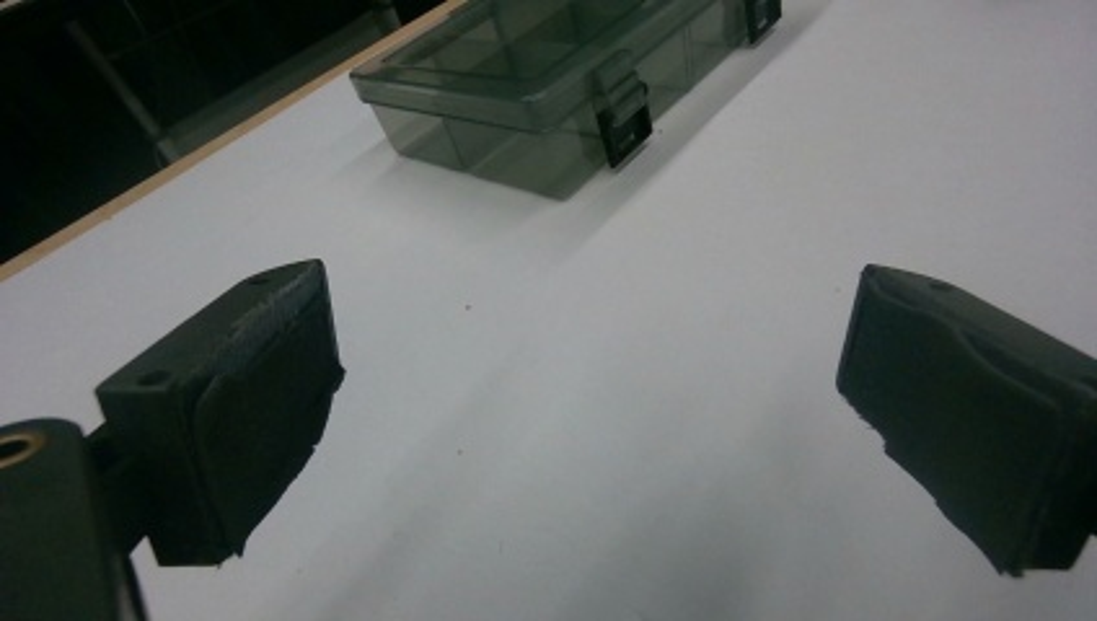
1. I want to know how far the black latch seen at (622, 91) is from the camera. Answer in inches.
The camera is 8.7 in from the black latch seen at (622, 91).
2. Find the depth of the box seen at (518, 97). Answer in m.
Roughly 0.204 m from the viewpoint.
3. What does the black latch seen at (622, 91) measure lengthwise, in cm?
About 3.8 cm.
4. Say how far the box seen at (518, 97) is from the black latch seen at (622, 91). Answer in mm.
About 44 mm, straight-line.
